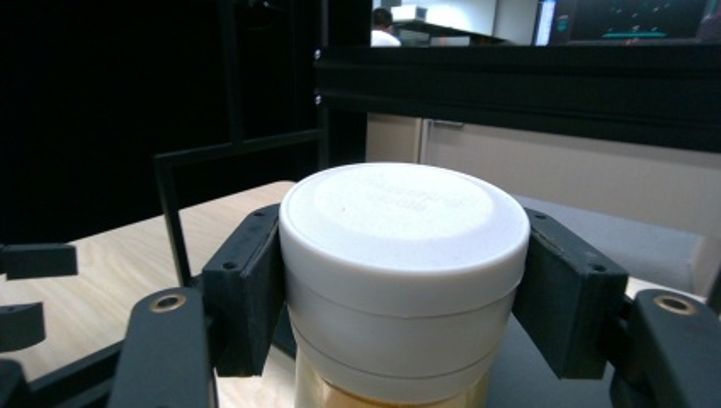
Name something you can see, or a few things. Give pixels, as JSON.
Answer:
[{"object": "white lid", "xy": [403, 230]}]

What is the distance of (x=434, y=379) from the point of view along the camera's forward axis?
0.072 metres

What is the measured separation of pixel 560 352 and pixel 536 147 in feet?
4.606

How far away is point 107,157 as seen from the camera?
103.2 cm

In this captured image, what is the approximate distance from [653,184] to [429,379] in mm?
1398

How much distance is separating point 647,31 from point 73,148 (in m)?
1.909

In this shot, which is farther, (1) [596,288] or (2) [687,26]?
(2) [687,26]

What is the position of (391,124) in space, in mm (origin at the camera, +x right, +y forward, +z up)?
(149, 1734, 371)

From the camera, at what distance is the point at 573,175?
127.5cm

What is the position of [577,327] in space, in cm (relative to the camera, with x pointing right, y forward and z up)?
(4.1, 7.0, -2.3)

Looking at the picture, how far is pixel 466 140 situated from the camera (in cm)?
149.9

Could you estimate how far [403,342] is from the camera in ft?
0.221

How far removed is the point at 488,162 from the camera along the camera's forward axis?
57.63 inches

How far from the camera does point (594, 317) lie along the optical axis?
6.9cm

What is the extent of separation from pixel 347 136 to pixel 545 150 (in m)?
0.706

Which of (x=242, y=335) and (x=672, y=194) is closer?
(x=242, y=335)

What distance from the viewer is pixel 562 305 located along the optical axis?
0.073m

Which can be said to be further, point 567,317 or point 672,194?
point 672,194
